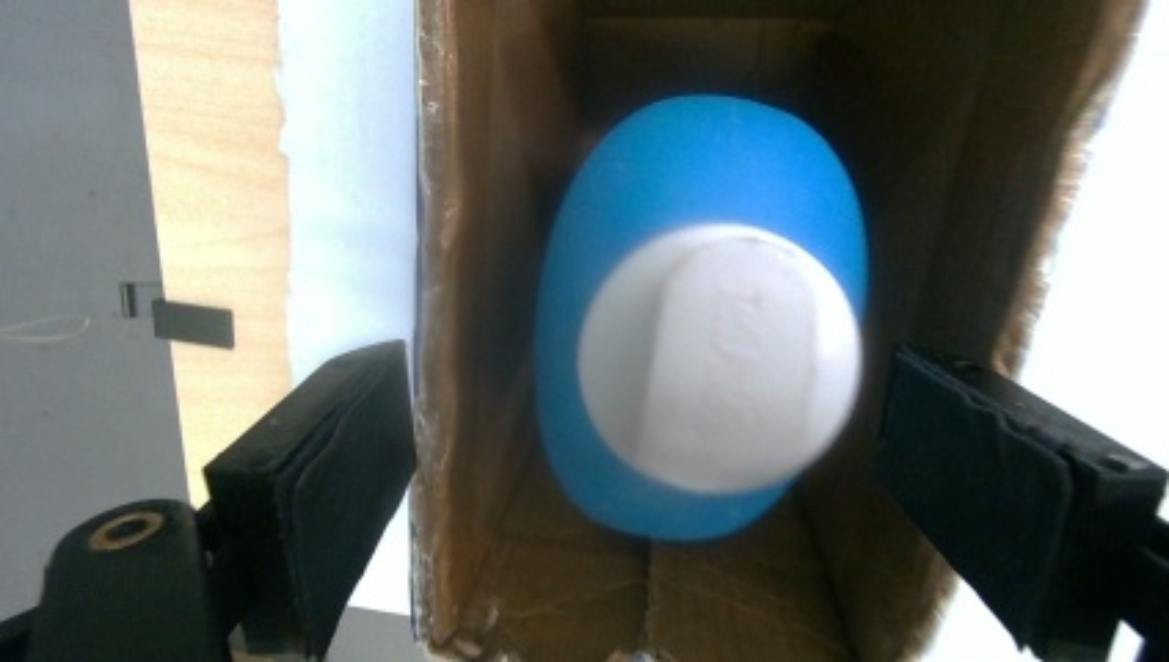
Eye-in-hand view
How wide does the hand have to open to take the white cap seen at (x=720, y=348)? No need to be exact.
Answer: roughly 4 centimetres
Tell me the distance from the viewpoint to the cardboard box seen at (x=944, y=89). No need to be exact.
Answer: roughly 12 centimetres
